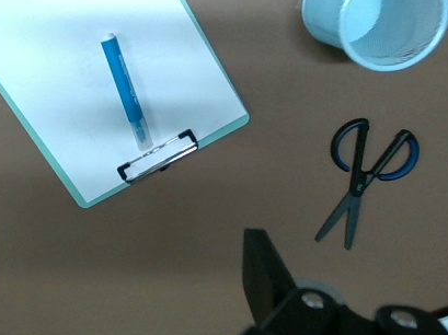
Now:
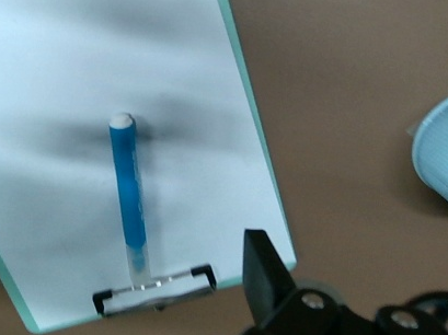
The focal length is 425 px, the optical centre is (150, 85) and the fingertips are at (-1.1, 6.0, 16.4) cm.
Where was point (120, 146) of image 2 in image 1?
[110, 54]
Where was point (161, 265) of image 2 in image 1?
[158, 135]
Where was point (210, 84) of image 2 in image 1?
[158, 3]
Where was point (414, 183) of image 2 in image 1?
[313, 43]
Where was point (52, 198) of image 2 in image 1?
[75, 102]
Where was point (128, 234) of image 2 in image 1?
[129, 114]
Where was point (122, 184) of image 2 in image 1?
[117, 79]
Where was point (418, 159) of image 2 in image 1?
[308, 23]
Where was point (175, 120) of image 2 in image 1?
[143, 31]
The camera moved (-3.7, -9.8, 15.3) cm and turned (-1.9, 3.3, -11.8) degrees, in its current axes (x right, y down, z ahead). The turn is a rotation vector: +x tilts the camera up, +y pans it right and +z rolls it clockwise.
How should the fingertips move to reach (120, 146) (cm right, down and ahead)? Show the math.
Match in image 1: (110, 54)
Lens distortion: small
Corrected for the turn = (110, 54) rotated by (1.9, -3.3, 11.8) degrees = (94, 29)
Shift in y = 29 − 146 = -117 px
Pixels from centre = 29 − 85 = -56 px
Depth = (focal length × move down − pixels from centre × move ahead) ÷ shift = (425 × (-9.8) − (-56) × 15.3) ÷ (-117) = (-4165 − (-856.8)) ÷ (-117) = -3308.2 ÷ (-117) = 28.3 cm
Right of the camera = (x − centre x) × depth ÷ focal length = (120 − 150) × 28.3 ÷ 425 = -2.0 cm
Down from the camera = (y − centre y) × depth ÷ focal length = (146 − 85) × 28.3 ÷ 425 = 4.1 cm
From the fingertips = (right, down, depth) − fingertips = (-2.0, 4.1, 28.3) − (-1.1, 6.0, 16.4) = (-0.9, -1.9, 11.9) cm
Between the fingers? no
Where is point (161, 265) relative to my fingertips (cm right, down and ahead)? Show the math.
Match in image 1: (158, 135)
Lens distortion: small
Corrected for the turn = (158, 135) rotated by (1.9, -3.3, 11.8) degrees = (125, 119)
Shift in y = 119 − 265 = -146 px
Pixels from centre = 119 − 85 = 34 px
Depth = (focal length × move down − pixels from centre × move ahead) ÷ shift = (425 × (-9.8) − 34 × 15.3) ÷ (-146) = (-4165 − 520.2) ÷ (-146) = -4685.2 ÷ (-146) = 32.1 cm
Right of the camera = (x − centre x) × depth ÷ focal length = (161 − 150) × 32.1 ÷ 425 = 0.8 cm
Down from the camera = (y − centre y) × depth ÷ focal length = (265 − 85) × 32.1 ÷ 425 = 13.6 cm
From the fingertips = (right, down, depth) − fingertips = (0.8, 13.6, 32.1) − (-1.1, 6.0, 16.4) = (1.9, 7.6, 15.7) cm
Between the fingers? no
